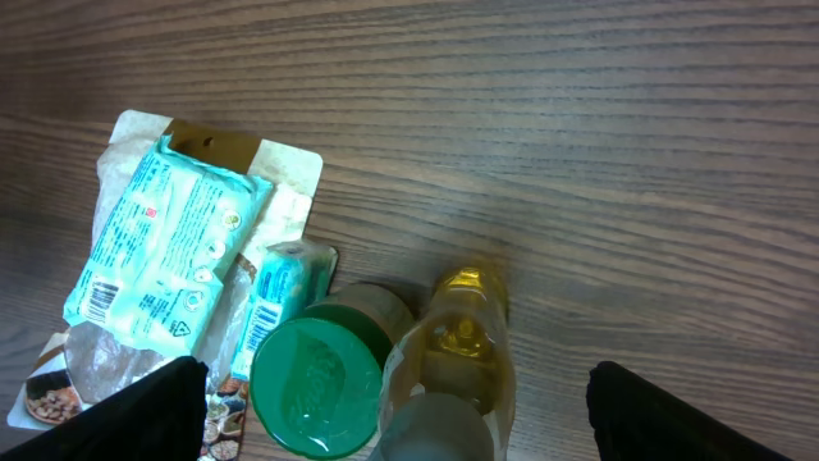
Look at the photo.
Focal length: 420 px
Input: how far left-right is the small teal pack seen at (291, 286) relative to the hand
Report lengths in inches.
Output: Left: 2.4 in
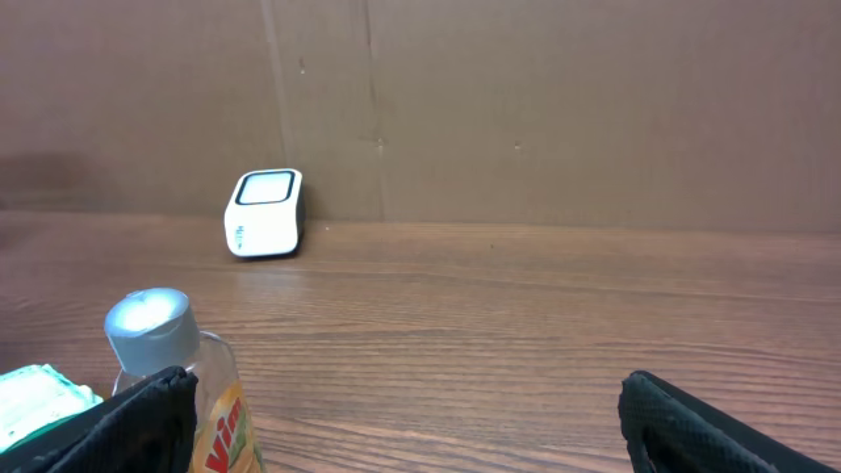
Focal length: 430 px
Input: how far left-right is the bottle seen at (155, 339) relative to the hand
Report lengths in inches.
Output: Left: 4.1 in
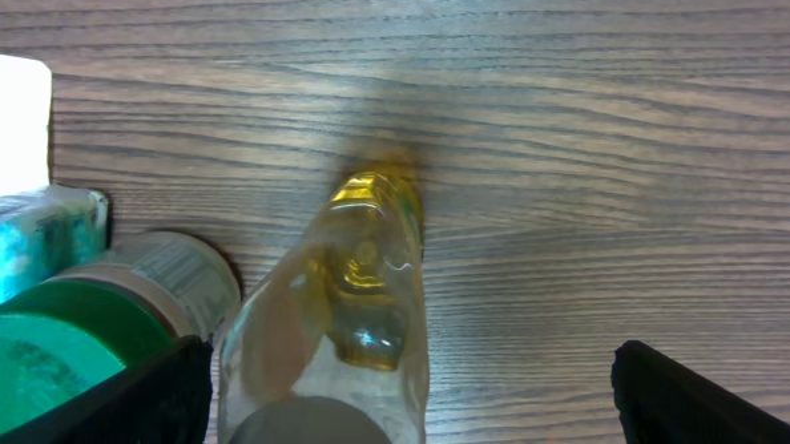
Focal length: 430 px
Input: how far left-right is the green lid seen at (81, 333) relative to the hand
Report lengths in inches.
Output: Left: 4.0 in
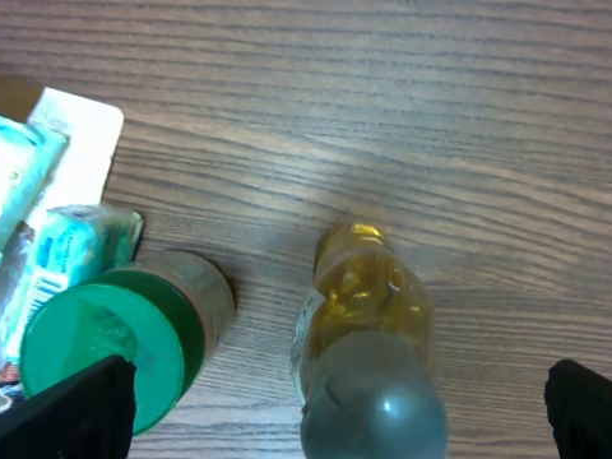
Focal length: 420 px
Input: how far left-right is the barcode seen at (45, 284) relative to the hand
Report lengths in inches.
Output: Left: 5.6 in
